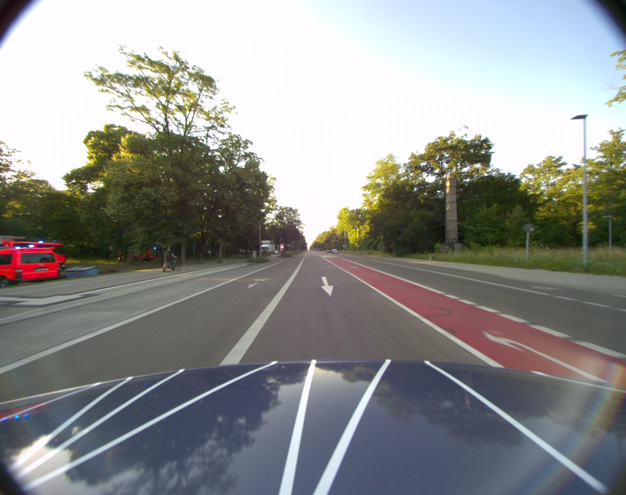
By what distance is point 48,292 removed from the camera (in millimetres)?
8865

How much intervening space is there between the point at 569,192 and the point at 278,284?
61908 millimetres

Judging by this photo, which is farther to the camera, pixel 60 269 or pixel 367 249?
pixel 367 249

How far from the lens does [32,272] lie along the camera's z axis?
1178 cm

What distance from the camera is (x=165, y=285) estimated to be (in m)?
11.3

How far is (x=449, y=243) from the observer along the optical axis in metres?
29.9

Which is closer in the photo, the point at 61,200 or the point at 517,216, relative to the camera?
the point at 517,216

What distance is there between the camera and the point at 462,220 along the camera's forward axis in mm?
30610

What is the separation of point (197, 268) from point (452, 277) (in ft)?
63.6

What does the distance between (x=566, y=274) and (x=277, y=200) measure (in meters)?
51.0

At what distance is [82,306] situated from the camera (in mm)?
7236

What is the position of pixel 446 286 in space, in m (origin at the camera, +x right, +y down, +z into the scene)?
(5.69, 1.57, 9.43)

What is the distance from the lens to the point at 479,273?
13717 millimetres

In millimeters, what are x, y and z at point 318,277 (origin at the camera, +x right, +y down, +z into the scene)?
(243, 1609, 13117)

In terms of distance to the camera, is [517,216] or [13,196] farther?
[13,196]

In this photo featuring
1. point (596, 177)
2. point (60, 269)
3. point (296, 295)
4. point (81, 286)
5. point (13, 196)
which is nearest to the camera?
point (296, 295)

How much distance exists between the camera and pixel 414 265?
851 inches

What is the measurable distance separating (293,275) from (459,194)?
31.7 metres

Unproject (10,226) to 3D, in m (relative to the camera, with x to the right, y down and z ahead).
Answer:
(-31.38, -2.42, 22.72)

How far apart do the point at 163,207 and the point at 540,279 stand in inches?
1109

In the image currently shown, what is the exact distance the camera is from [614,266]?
35.9 feet

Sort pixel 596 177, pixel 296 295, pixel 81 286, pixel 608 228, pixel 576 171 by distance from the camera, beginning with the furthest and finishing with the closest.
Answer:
pixel 576 171
pixel 596 177
pixel 608 228
pixel 81 286
pixel 296 295

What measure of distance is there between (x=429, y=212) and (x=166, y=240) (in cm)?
3271
